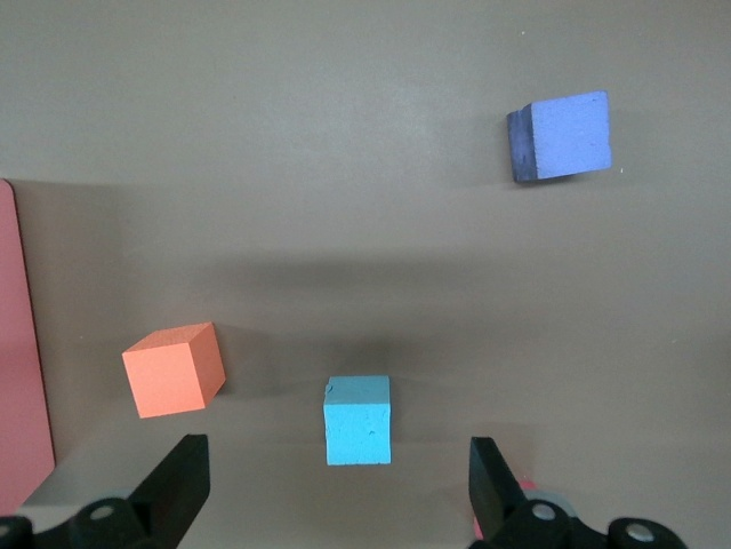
Along the tool axis, the blue block @ x=356, y=406 sits beyond the tool tip by 9 inches.
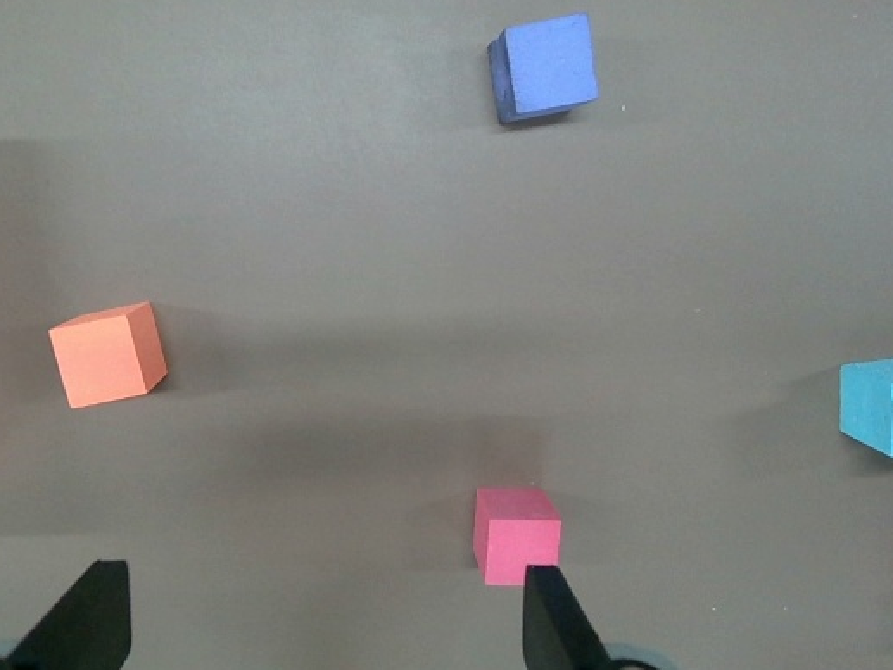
Along the tool axis, the block @ x=111, y=358 sits beyond the tool tip by 13 inches.
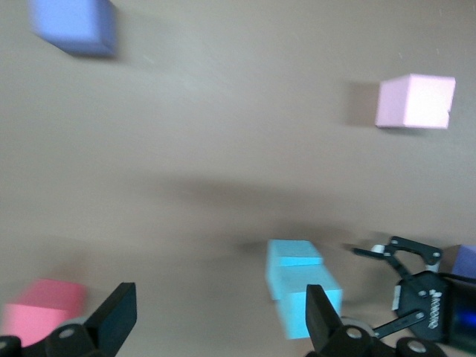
Along the tool axis, the red block @ x=48, y=303 sits beyond the tool tip by 7 inches.
